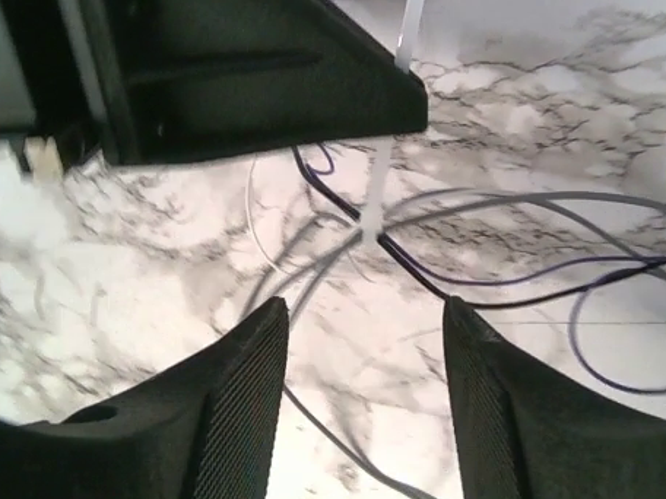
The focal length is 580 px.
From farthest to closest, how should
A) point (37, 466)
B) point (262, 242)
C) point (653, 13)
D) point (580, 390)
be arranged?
point (262, 242) → point (653, 13) → point (580, 390) → point (37, 466)

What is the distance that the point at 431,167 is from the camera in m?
0.296

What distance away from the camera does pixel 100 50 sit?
5.39 inches

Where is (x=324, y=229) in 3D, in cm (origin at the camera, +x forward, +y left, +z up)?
(31.9, 0.4, 1.1)

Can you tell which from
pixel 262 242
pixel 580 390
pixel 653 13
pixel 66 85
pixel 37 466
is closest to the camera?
pixel 37 466

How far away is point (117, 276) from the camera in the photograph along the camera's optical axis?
383 millimetres

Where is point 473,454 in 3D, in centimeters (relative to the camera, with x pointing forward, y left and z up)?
(10.7, -2.7, -3.9)

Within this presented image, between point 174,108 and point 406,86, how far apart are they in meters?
0.062

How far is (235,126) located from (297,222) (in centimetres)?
17.1

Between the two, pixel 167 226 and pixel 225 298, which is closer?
pixel 225 298

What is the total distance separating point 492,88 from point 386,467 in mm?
198

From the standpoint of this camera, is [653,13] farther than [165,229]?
No

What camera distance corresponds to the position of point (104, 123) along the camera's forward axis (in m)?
0.146

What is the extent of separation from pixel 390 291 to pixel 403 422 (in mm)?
65

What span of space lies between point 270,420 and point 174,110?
8.4cm

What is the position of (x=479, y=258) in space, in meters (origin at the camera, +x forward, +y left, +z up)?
(0.276, -0.072, -0.005)

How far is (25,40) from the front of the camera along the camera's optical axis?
128 millimetres

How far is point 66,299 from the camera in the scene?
400mm

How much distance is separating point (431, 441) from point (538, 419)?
0.693ft

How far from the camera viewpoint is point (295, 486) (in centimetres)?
29.7

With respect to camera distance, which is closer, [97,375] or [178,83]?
[178,83]

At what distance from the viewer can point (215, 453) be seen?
8.4cm

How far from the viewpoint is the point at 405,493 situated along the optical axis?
0.889 ft
